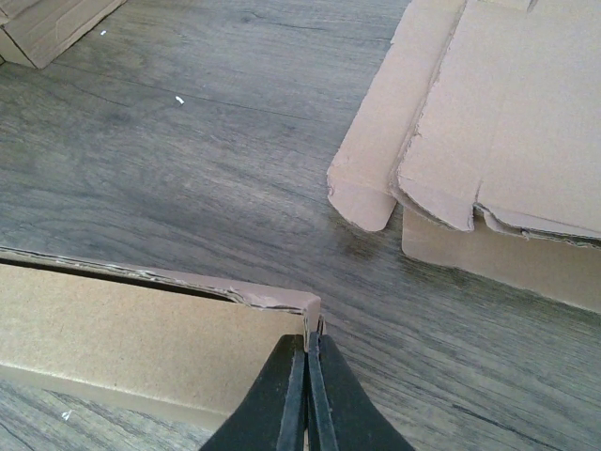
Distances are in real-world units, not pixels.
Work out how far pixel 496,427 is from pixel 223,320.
178 millimetres
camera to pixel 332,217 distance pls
274 millimetres
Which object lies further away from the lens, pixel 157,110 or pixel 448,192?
pixel 157,110
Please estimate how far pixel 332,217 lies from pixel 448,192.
85 millimetres
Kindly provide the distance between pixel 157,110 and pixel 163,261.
171 millimetres
